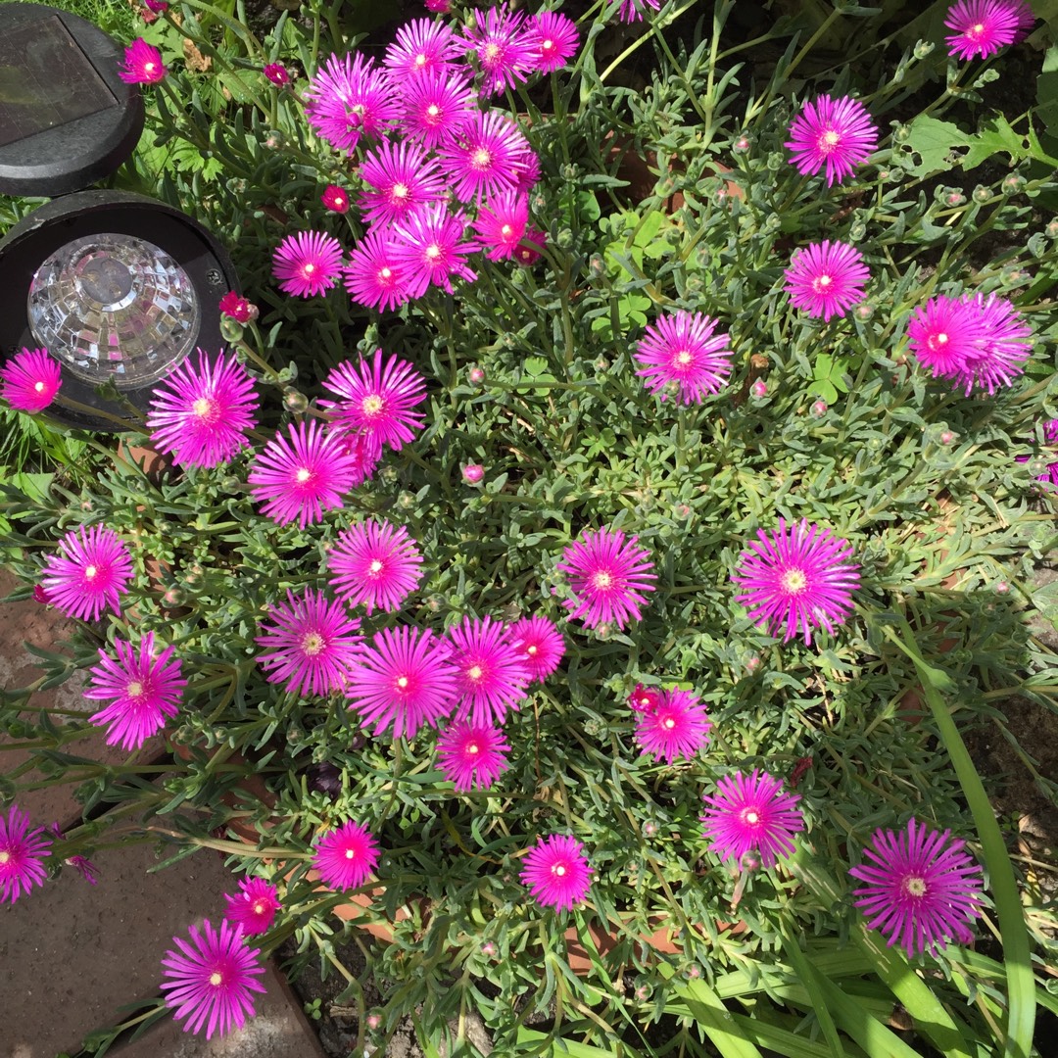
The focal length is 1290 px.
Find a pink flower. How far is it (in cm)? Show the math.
Position in the image: (918, 888)
Edge pixels: (874, 834), (965, 942)
Apparent size = √((965 - 874)² + (942 - 834)²) = 141 px
Actual size ≈ 4.9 cm
Depth = focal length × actual size / apparent size = 1290 × 4.9 / 141 = 44.8 cm
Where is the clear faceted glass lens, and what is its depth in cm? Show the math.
Position in the image: (114, 309)
Edge pixels: (30, 283), (196, 336)
Apparent size = √((196 - 30)² + (336 - 283)²) = 174 px
Actual size ≈ 6.7 cm
Depth = focal length × actual size / apparent size = 1290 × 6.7 / 174 = 49.7 cm
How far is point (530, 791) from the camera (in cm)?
53.8
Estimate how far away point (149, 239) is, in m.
0.49
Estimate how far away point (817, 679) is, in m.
0.55
